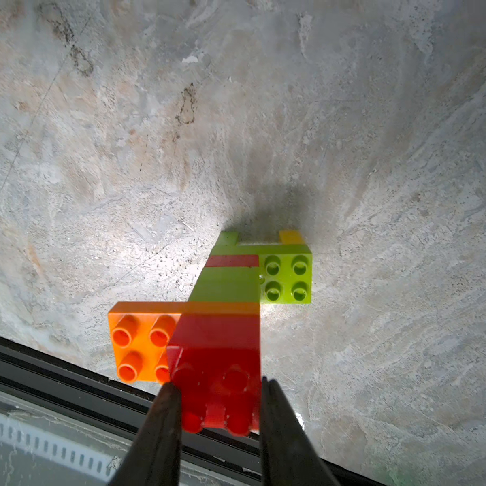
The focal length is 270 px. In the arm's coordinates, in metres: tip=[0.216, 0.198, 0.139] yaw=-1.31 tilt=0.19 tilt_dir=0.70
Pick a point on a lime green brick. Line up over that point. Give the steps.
Lime green brick: pixel (225, 284)
Where the gripper would land: (217, 396)
Gap right in the picture ≈ -0.001 m
Gap up in the picture ≈ 0.017 m
Picture right, in the arm's axes = (cos(yaw), sin(yaw)) = (cos(-1.31), sin(-1.31)) = (0.258, -0.966)
Picture up, in the arm's axes = (-sin(yaw), cos(yaw)) = (0.966, 0.258)
Move = gap right * picture right + gap up * picture up = -0.001 * (0.258, -0.966) + 0.017 * (0.966, 0.258) = (0.016, 0.005) m
New position = tip + move = (0.216, 0.198) + (0.016, 0.005) = (0.232, 0.203) m
Length of the move = sqrt(0.016^2 + 0.005^2) = 0.017 m
Lined up before moving (within 0.02 m)? 0.017 < 0.02, so yes
